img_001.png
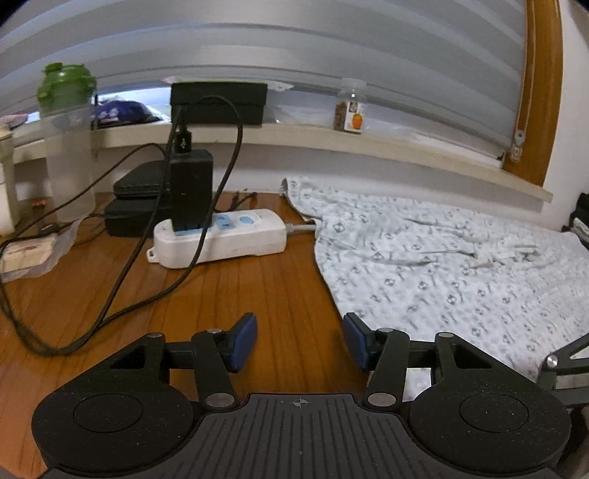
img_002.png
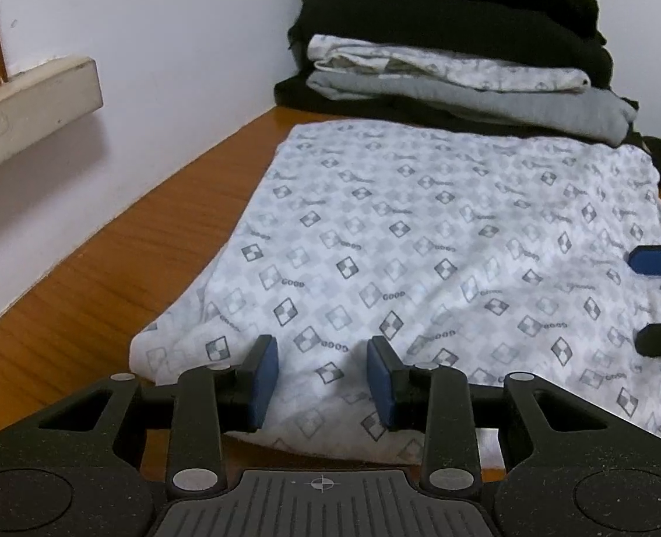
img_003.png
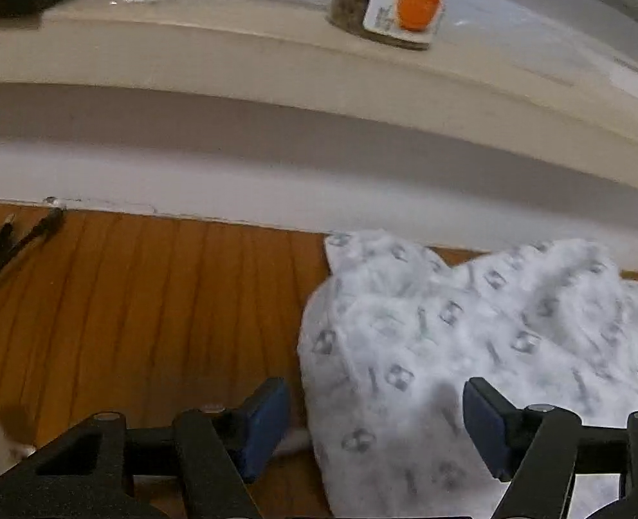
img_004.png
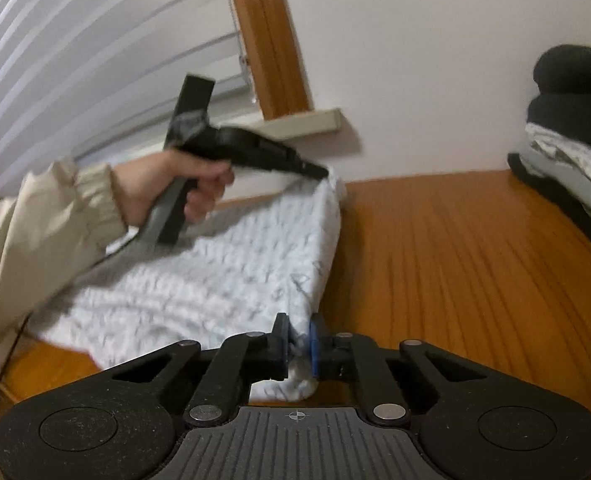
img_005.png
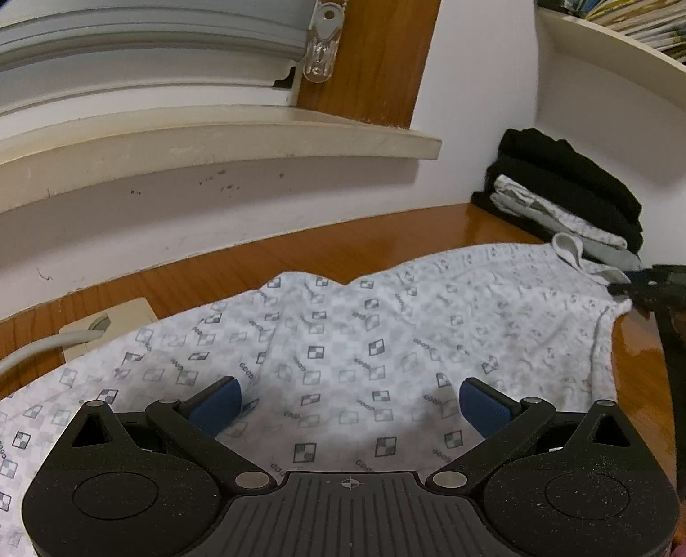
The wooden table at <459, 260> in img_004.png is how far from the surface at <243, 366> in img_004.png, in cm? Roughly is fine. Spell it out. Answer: nineteen centimetres
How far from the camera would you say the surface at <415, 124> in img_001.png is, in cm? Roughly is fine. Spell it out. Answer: forty-nine centimetres
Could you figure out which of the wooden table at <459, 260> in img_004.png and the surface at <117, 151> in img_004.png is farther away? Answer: the surface at <117, 151> in img_004.png
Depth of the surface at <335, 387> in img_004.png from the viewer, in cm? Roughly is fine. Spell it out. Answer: fifteen centimetres
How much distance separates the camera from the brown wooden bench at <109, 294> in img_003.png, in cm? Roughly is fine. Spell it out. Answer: nineteen centimetres
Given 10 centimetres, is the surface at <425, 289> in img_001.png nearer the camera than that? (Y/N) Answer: N
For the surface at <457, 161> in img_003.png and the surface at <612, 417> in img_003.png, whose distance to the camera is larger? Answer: the surface at <457, 161> in img_003.png
